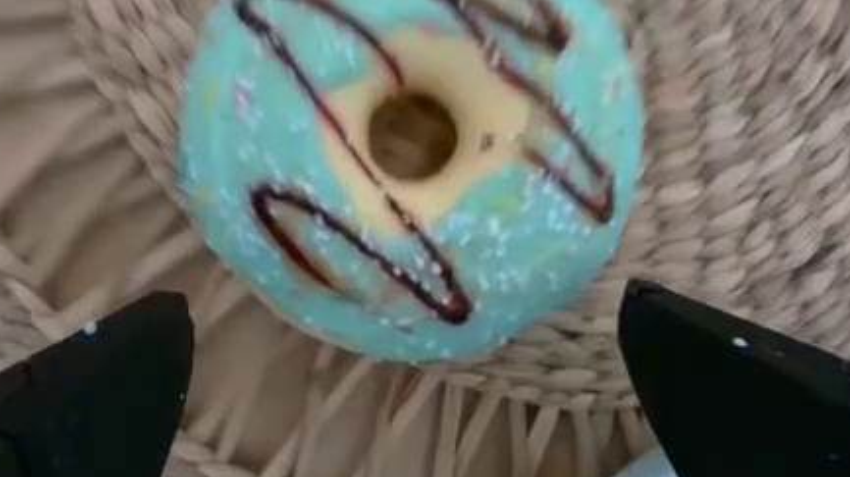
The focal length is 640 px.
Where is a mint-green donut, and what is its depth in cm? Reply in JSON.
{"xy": [409, 132], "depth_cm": 10.8}
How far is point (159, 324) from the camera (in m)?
0.09
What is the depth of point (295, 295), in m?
0.10
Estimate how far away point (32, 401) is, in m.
0.06
